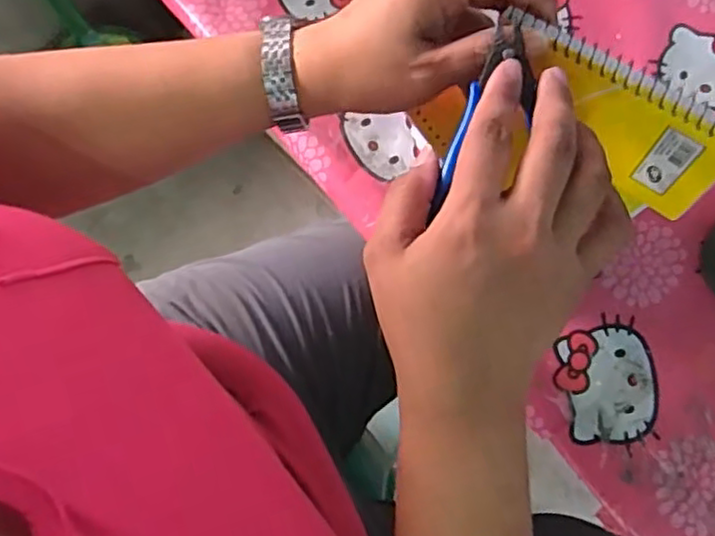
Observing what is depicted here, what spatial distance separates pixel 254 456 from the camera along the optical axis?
284mm

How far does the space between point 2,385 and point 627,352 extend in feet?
1.32

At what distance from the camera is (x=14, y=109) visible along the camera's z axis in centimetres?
33.8

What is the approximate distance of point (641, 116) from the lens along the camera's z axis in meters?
0.32

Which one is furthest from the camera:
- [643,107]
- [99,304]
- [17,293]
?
[643,107]

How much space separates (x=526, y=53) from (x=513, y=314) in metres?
0.13

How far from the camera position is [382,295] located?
0.29 metres

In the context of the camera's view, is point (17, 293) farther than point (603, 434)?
No

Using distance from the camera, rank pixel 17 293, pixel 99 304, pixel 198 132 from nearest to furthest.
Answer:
1. pixel 17 293
2. pixel 99 304
3. pixel 198 132

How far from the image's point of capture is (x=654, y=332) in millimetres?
484

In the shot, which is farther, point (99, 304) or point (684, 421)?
point (684, 421)

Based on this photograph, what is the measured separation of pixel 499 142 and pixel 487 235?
0.04m

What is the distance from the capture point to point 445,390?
28.4 centimetres

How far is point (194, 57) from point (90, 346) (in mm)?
161

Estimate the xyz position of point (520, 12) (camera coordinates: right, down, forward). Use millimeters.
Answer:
(77, -121, 319)

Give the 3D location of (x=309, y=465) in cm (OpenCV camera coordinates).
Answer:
(-2.7, 11.3, 39.3)

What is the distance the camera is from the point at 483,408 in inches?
11.18

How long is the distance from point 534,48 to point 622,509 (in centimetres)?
31.5

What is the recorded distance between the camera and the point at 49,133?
341 mm

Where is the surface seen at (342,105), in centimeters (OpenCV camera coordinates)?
(-0.7, -8.2, 34.5)

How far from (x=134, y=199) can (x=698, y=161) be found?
4.009 feet

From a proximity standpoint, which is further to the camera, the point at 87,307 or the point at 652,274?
the point at 652,274

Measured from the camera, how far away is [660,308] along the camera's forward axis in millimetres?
487
